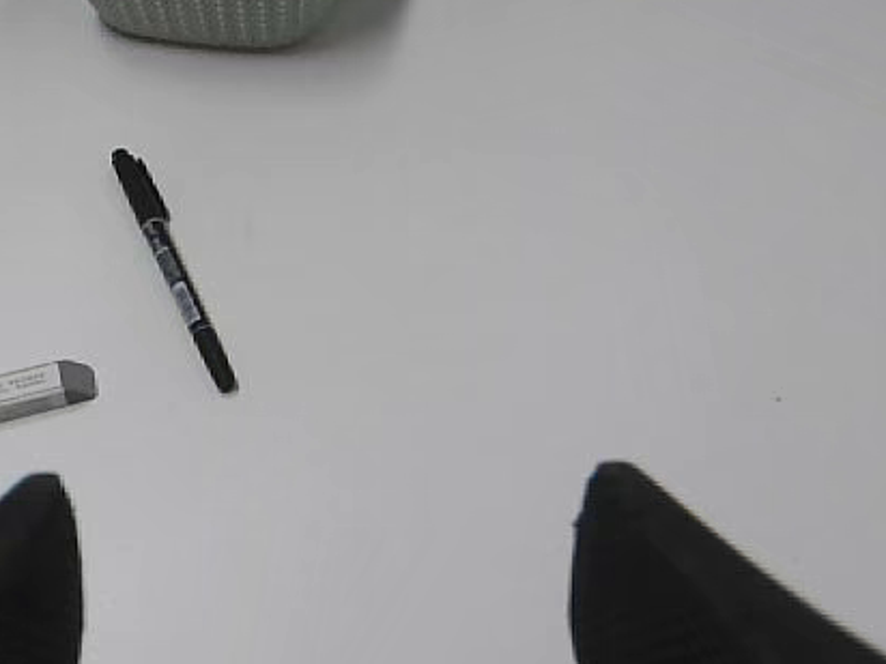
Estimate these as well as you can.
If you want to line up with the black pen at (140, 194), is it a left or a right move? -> left
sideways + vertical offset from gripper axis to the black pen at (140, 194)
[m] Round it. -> 0.08 left, then 0.06 down
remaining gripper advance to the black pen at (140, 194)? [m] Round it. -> 0.34
